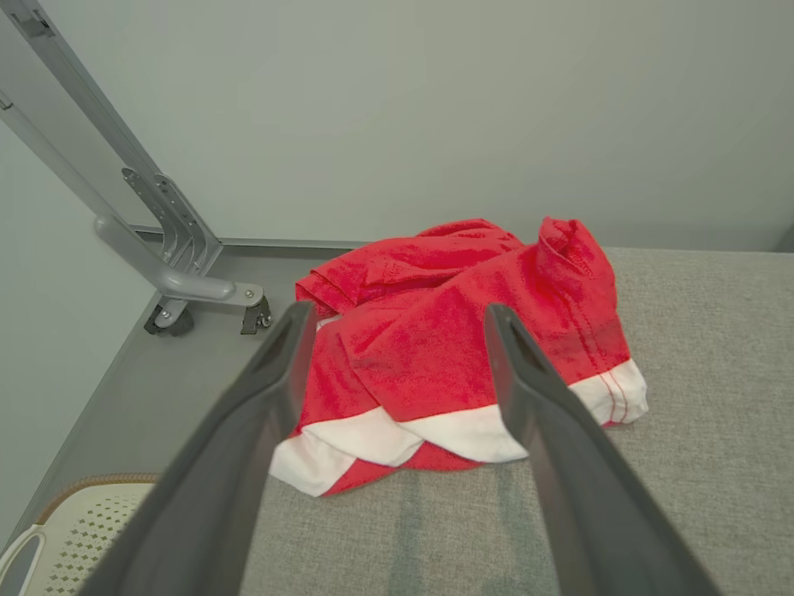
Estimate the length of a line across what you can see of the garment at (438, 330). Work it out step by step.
Real span ≈ 14.7 cm
Edges: (419, 234), (466, 469)
Apparent span = √((466 - 419)² + (469 - 234)²) = 240 px
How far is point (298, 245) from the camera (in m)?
0.799
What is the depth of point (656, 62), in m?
0.408
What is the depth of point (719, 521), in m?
0.183
